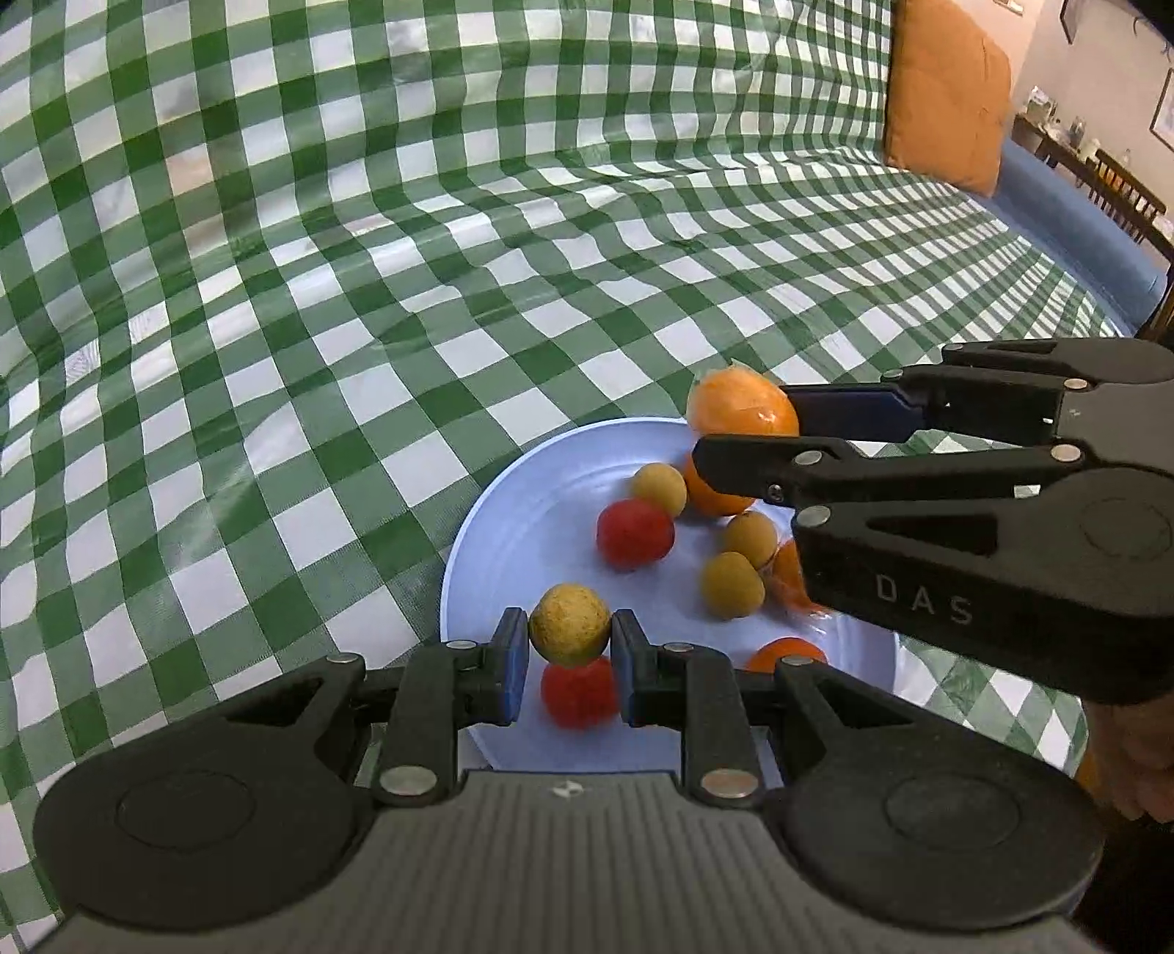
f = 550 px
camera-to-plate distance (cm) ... 24
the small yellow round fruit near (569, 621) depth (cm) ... 14
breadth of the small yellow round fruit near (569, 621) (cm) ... 2
